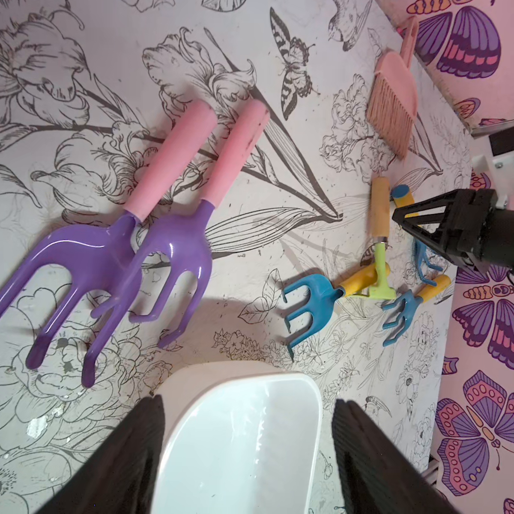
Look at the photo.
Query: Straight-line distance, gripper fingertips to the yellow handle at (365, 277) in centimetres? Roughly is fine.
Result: 33 cm
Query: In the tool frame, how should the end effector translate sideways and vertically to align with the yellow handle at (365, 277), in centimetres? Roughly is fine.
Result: right: 15 cm, then down: 11 cm
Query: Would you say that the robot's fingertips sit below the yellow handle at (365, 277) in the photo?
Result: yes
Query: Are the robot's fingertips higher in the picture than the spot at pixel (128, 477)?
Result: yes
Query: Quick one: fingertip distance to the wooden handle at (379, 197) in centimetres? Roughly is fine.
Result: 37 cm
